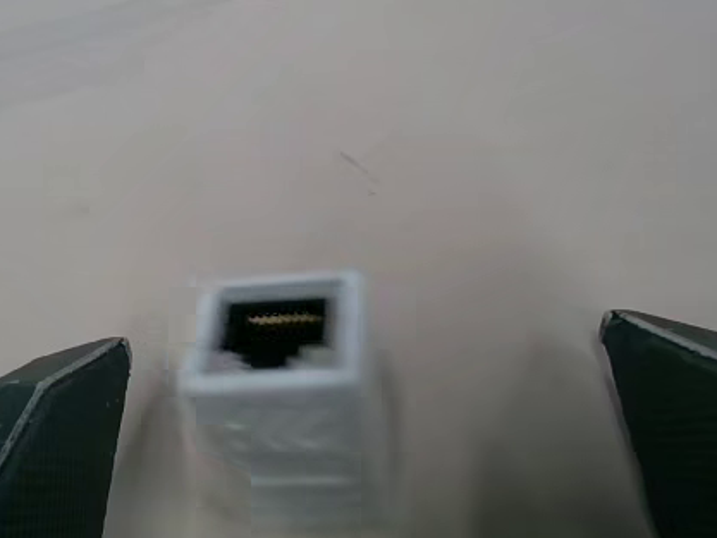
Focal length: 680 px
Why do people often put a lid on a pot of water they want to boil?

The lid keeps heat in, so the water boils sooner.

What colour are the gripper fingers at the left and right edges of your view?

They are a very dark, blackish green.

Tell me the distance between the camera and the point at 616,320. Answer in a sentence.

From the look of it, the point at 616,320 is 98 mm from the camera.

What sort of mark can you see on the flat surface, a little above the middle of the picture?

A short, thin dark scratch

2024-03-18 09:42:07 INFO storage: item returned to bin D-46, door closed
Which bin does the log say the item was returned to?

The item was returned to bin D-46.

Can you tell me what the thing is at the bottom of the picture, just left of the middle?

A network cable coupler

